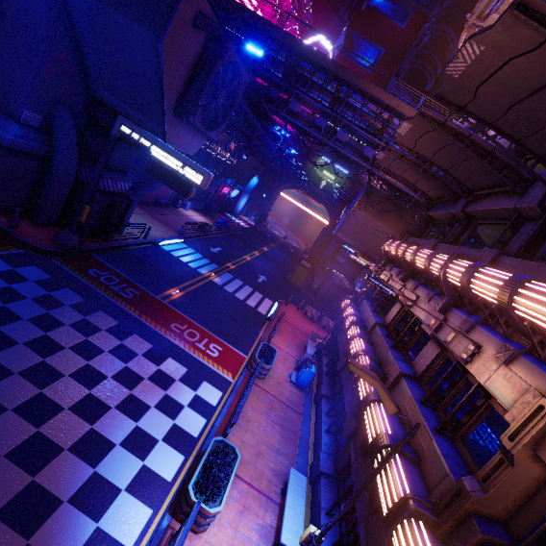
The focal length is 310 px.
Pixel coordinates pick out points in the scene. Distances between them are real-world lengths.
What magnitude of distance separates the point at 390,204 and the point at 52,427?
30.3 meters

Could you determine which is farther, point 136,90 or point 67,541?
point 136,90

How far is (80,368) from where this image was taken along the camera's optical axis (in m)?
10.4

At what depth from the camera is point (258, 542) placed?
8.51 meters

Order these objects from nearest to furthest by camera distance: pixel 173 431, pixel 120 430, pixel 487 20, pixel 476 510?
pixel 476 510, pixel 120 430, pixel 173 431, pixel 487 20

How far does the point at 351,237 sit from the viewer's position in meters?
34.2

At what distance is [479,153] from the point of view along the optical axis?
9.92 meters

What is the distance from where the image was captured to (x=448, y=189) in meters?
14.8

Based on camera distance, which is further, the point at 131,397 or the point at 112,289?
the point at 112,289

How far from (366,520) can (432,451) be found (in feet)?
8.19

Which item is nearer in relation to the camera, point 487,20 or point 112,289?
point 112,289

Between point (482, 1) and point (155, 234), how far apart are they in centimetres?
2714

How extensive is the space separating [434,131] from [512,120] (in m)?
3.04

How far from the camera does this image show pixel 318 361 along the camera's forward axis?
68.2 ft

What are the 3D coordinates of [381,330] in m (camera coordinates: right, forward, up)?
(5.00, 14.20, -2.64)

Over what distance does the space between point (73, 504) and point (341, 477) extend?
8.10 metres

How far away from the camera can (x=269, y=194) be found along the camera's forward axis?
63928 millimetres

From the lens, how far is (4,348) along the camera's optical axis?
957cm

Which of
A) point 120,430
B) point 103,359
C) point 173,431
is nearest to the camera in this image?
point 120,430

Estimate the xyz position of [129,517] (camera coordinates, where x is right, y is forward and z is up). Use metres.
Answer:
(-3.48, 7.56, -5.92)

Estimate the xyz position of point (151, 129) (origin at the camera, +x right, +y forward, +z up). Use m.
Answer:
(-6.41, 16.18, 7.58)

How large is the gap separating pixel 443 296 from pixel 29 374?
13.0m

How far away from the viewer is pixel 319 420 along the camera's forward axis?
14.3m
